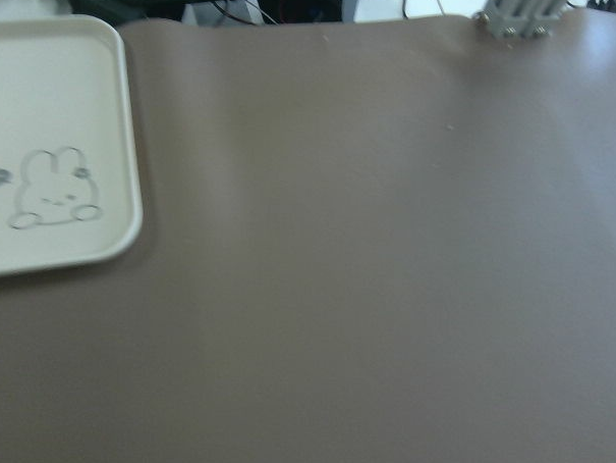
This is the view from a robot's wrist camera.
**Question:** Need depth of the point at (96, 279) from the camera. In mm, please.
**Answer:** 312 mm

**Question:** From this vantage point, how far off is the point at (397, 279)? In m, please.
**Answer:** 0.335 m

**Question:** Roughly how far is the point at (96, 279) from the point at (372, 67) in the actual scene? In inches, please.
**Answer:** 11.1 in

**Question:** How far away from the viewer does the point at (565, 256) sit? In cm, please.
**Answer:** 35.9 cm

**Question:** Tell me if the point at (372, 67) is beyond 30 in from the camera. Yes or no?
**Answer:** no

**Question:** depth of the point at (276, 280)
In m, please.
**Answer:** 0.324 m

